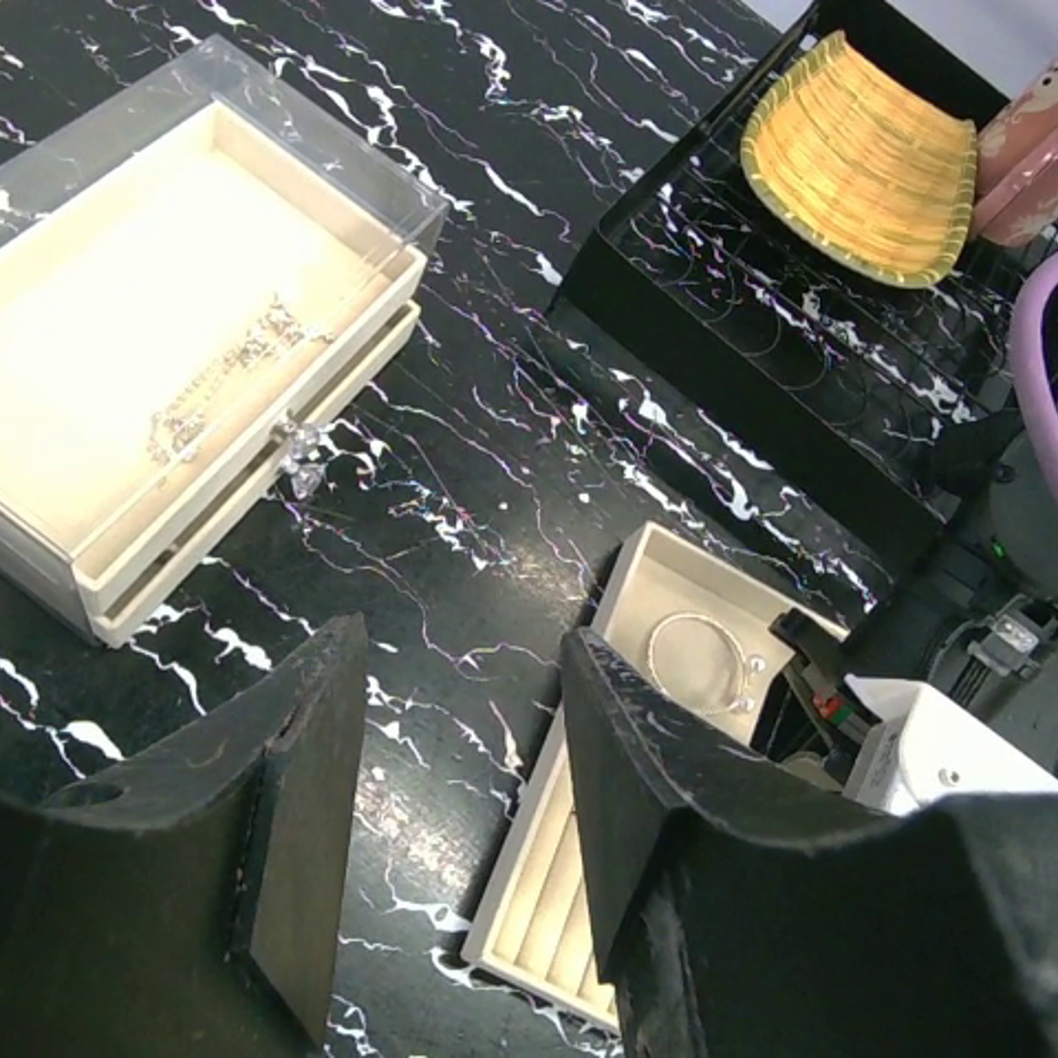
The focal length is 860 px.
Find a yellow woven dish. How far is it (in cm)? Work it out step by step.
Location: (851, 159)
Edge pixels: (765, 95), (966, 237)
Apparent size = √((966 - 765)² + (237 - 95)²) = 246 px
Physical size ≈ 16.9 cm
Depth = focal length × physical size / apparent size = 860 × 16.9 / 246 = 59.1 cm
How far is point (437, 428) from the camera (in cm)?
47.0
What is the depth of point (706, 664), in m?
0.456
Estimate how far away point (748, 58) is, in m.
0.695
